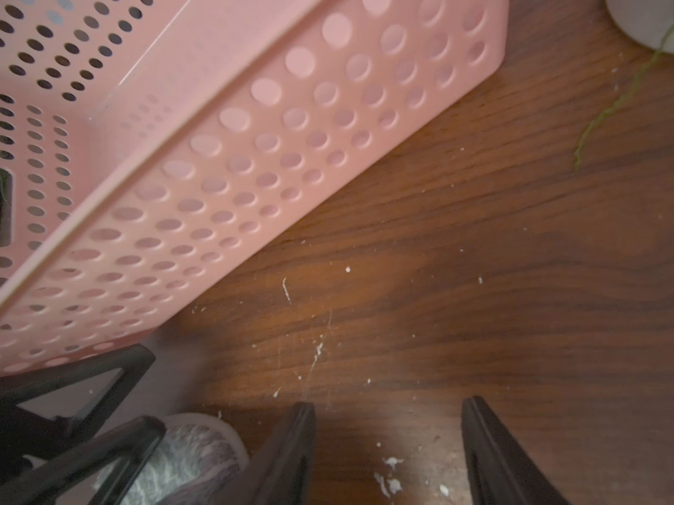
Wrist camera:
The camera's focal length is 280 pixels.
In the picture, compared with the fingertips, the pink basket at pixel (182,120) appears higher.
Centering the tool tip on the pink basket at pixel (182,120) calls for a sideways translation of 62 mm to the left.
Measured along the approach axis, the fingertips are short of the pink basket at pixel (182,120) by 35 mm.
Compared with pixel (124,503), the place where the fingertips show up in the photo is higher.
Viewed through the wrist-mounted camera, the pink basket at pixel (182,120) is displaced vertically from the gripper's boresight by 83 mm up.
